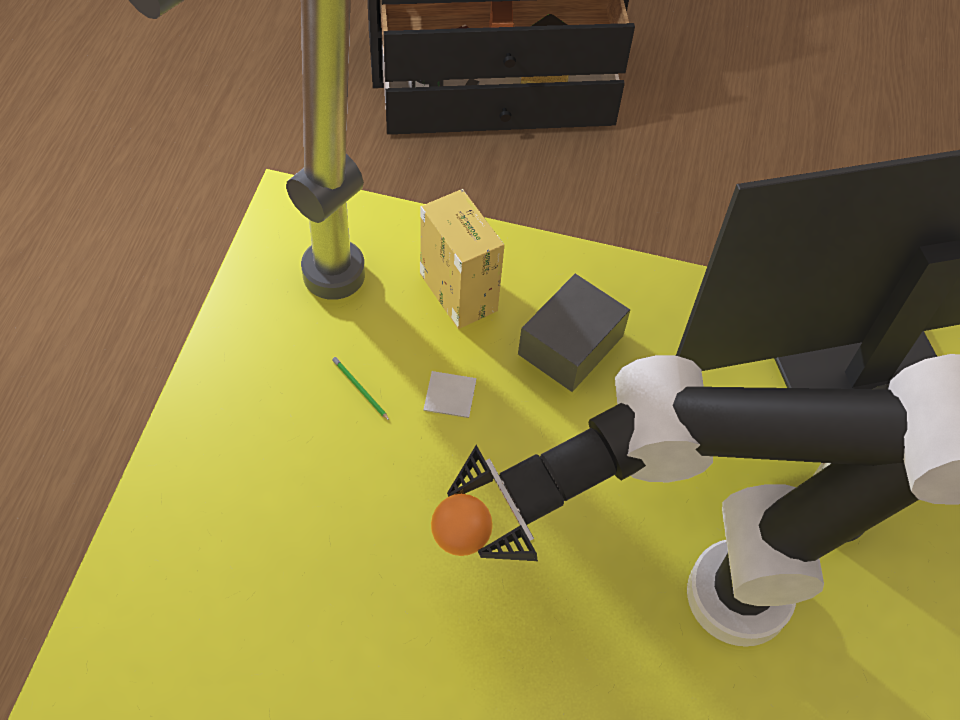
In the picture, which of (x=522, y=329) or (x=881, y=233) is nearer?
(x=881, y=233)

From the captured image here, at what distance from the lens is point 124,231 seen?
2.462m

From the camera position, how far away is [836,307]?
4.512ft

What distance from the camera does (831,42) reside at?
289.5 cm

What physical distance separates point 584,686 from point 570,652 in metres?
0.042

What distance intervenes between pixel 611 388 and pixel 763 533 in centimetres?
37.1

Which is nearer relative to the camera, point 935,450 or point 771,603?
point 935,450

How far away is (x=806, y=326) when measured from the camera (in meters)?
1.398

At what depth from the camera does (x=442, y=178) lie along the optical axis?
101.84 inches

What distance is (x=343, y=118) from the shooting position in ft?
4.253

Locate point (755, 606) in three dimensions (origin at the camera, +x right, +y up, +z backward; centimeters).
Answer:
(31.2, -27.9, -128.4)

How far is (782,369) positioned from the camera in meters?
1.524

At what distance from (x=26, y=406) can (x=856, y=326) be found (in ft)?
5.180

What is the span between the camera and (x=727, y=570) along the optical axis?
1.272m

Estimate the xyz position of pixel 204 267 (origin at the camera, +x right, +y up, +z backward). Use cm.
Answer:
(-58.7, 19.7, -242.0)

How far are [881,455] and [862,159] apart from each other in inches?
71.88

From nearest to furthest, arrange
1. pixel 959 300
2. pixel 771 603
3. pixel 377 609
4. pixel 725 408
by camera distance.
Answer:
1. pixel 725 408
2. pixel 771 603
3. pixel 377 609
4. pixel 959 300
